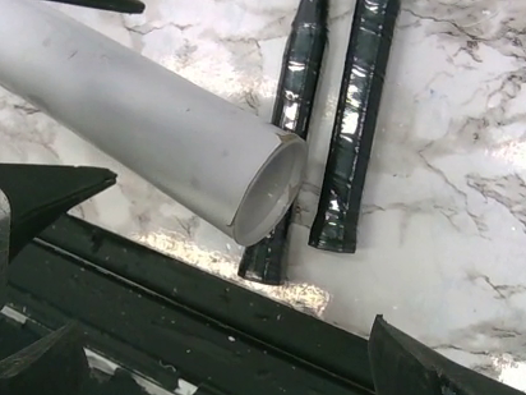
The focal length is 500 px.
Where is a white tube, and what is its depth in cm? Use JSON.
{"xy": [224, 162], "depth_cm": 25.6}
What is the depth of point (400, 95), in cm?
30.4
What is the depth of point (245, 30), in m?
0.335
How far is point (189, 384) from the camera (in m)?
0.376
